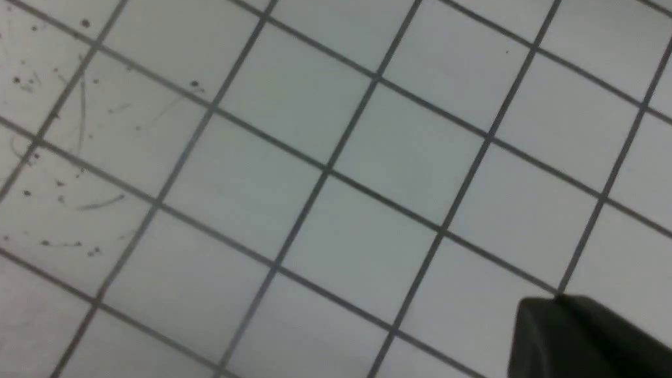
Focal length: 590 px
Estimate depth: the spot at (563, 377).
3.3 inches.
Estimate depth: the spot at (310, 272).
8.4 inches.
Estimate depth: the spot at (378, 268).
8.5 inches.
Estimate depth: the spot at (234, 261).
8.3 inches.
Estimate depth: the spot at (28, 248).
8.2 inches.
